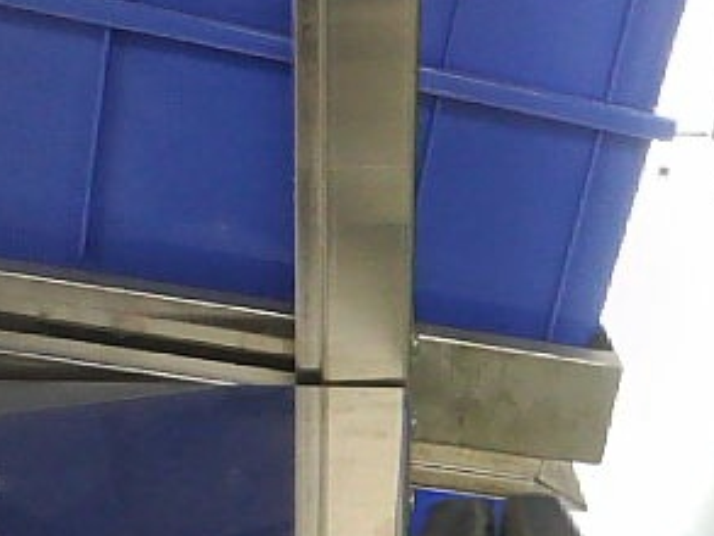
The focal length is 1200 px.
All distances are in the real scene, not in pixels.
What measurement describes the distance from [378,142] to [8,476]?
0.797ft

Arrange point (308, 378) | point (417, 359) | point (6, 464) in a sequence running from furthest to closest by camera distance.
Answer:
point (417, 359) > point (308, 378) > point (6, 464)

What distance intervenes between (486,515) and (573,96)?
637 millimetres

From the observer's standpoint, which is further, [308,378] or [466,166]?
[466,166]

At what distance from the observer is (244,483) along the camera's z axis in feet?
1.829

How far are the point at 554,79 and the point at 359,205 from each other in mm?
163

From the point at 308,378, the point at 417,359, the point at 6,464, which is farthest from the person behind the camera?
the point at 417,359

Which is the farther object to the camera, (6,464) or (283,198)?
(283,198)

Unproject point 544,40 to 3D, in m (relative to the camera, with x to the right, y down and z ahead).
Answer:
(0.113, -0.137, 0.719)

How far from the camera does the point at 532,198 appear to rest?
748 mm

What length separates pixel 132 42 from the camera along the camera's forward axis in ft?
2.368

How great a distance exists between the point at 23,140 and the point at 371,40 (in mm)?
240

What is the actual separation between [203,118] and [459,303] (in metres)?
0.194

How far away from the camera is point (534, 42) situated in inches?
28.33

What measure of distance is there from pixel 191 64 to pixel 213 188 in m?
0.075

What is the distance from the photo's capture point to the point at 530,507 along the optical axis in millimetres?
111

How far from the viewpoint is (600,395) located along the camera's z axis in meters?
0.731

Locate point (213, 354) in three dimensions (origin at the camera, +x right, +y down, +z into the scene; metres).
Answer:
(-0.083, 0.051, 0.720)

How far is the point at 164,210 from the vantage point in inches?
29.65

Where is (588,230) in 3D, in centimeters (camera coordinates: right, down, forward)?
(14.7, -2.4, 75.5)

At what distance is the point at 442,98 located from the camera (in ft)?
2.379

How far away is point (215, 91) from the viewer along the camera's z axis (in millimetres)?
727
